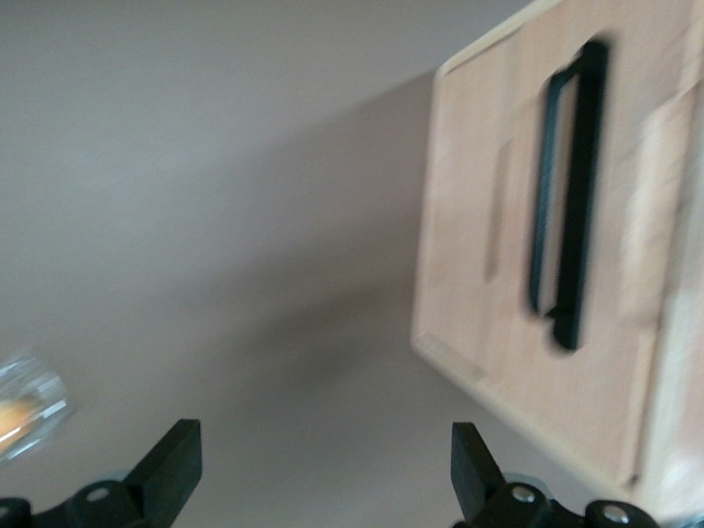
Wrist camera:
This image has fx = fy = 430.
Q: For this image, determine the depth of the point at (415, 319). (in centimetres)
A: 53.7 centimetres
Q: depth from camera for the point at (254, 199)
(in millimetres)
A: 460 millimetres
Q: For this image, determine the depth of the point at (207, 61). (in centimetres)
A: 42.5 centimetres
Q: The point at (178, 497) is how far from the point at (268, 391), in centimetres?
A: 37.8 centimetres
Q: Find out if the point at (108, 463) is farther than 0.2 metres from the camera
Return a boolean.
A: true
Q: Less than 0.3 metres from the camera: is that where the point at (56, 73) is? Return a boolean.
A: false
